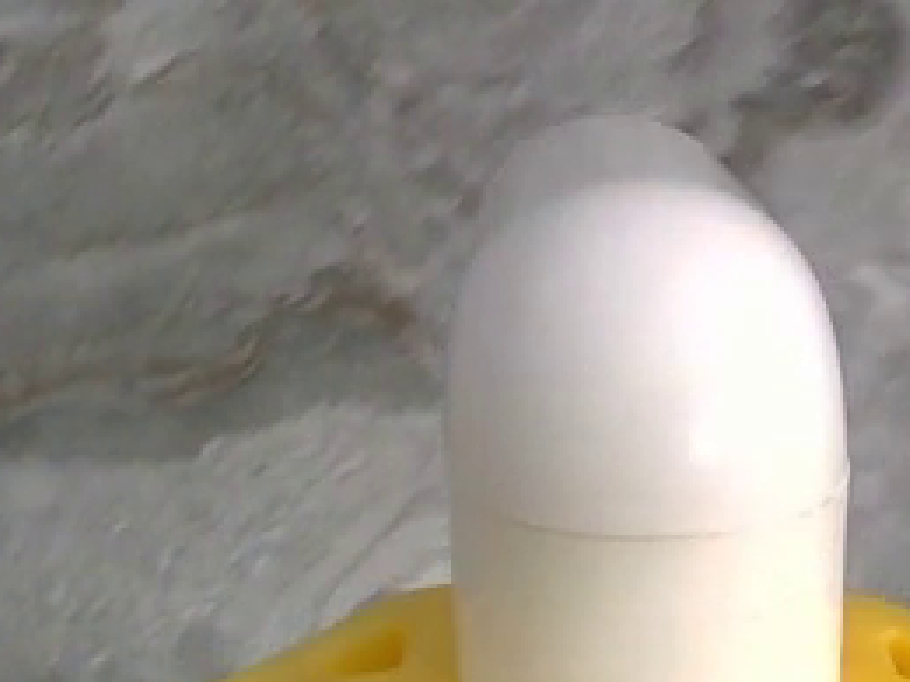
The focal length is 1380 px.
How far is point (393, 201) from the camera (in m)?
0.39
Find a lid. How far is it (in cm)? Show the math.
Pixel: (642, 334)
Edge pixels: (449, 358), (838, 358)
Size in the image = 838 - 449 = 389 px
Physical size ~ 2.0 cm
Distance from the camera = focal length * physical size / size in the image = 1380 * 2.0 / 389 = 7.1 cm
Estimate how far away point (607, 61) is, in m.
0.46
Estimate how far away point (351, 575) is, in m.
0.31
